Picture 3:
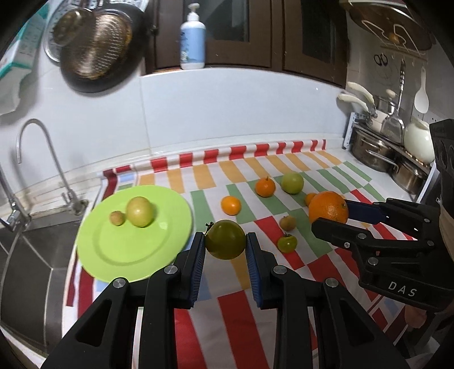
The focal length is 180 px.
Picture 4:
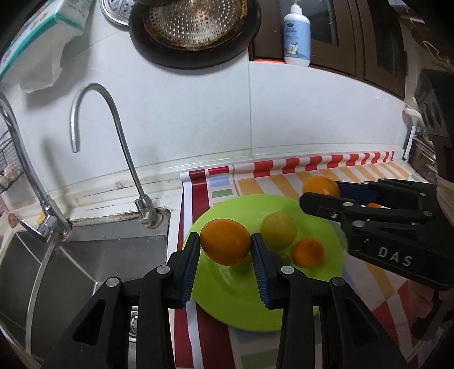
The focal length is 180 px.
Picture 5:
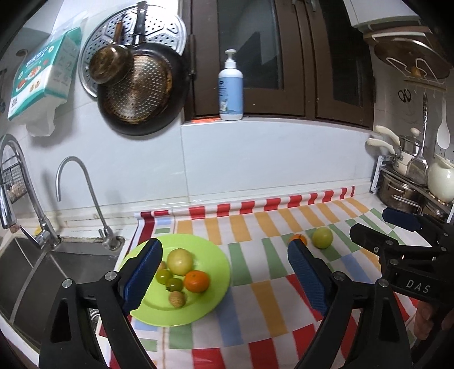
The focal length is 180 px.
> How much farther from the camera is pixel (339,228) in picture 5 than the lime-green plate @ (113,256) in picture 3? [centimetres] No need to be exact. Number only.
17
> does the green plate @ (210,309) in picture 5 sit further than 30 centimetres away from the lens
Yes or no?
no
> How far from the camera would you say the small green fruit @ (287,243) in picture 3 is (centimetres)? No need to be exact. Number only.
23
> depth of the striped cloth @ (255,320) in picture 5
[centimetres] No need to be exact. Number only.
21
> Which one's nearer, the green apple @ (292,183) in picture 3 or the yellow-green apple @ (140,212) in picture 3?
yellow-green apple
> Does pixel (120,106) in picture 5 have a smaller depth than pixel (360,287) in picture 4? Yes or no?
no
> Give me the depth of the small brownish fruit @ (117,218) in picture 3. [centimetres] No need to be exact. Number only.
26
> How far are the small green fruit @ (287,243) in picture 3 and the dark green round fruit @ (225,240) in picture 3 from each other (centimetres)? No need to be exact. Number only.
16
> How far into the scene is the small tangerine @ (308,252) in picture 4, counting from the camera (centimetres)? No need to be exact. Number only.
18
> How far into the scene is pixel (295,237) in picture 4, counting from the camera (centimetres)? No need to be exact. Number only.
22
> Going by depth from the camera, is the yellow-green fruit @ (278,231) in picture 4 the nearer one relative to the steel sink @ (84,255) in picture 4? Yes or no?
yes
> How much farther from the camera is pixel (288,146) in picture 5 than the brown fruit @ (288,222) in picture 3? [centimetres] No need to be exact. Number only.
18
